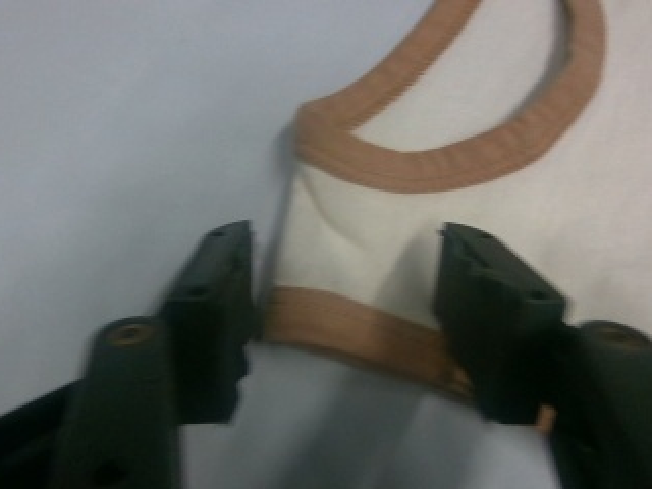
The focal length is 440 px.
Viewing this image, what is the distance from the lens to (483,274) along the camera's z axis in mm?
77

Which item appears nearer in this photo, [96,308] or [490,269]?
[490,269]

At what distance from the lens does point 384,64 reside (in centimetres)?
12.8

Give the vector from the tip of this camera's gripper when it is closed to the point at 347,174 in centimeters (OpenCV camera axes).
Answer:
(0.1, -2.6, 0.1)

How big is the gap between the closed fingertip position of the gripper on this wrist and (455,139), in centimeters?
4.8

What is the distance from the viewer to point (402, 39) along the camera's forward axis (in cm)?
13.1

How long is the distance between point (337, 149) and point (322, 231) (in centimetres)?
2.3

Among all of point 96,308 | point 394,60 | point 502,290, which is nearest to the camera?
point 502,290

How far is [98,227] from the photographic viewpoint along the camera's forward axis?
4.31 inches

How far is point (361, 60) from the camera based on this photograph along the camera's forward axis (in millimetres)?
128

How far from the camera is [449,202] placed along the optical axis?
115mm

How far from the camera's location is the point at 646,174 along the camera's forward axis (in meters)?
0.121

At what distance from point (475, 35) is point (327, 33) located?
0.144ft

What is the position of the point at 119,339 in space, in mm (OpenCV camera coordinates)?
(-30, 14, 64)

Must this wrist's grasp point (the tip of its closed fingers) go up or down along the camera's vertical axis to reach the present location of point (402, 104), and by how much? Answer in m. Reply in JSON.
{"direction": "up", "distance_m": 0.046}

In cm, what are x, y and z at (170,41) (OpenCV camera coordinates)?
(-4.6, -6.0, 12.8)

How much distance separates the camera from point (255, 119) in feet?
0.396

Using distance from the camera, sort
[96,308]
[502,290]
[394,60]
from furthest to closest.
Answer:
[394,60] → [96,308] → [502,290]

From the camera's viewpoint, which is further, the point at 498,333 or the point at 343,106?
the point at 343,106

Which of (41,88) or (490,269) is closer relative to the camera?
(490,269)

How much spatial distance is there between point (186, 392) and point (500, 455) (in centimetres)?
7.0

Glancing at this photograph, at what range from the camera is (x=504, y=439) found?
0.098m

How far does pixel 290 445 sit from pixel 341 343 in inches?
0.97

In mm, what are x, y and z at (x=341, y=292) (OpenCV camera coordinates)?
(4, 11, 107)

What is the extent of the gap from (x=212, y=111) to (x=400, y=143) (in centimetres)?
5.2

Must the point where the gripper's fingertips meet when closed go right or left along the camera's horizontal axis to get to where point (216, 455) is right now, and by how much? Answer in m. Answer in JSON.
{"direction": "left", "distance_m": 0.028}

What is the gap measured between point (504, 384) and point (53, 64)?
5.54 inches
